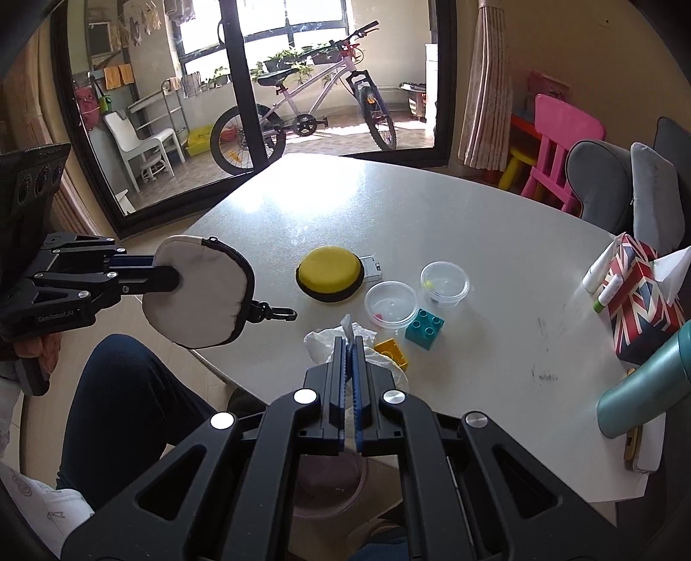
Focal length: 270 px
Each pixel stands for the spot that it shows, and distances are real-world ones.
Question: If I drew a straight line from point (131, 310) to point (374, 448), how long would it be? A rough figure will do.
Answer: 135 cm

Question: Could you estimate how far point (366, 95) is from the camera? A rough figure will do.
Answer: 137 cm

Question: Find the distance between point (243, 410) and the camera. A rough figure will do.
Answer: 58 cm

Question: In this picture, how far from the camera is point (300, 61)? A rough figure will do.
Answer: 192 cm

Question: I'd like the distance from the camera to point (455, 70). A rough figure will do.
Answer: 103 cm

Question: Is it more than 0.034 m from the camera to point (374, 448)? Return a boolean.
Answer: true

